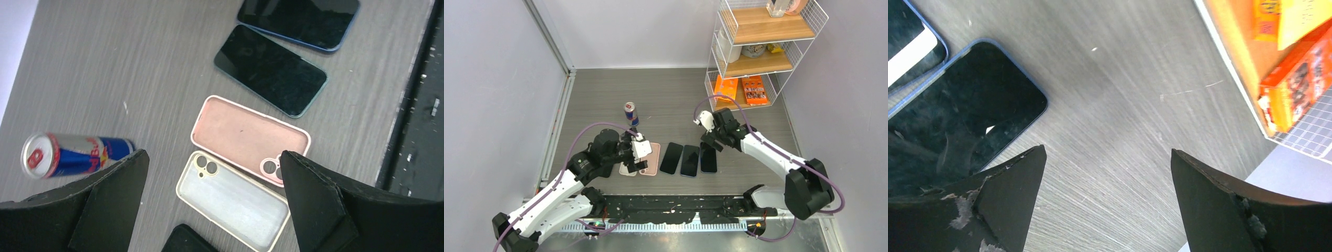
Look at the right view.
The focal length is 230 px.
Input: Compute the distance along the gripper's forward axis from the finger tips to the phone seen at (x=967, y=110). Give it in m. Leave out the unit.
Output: 0.031
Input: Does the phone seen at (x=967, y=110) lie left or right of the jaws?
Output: left
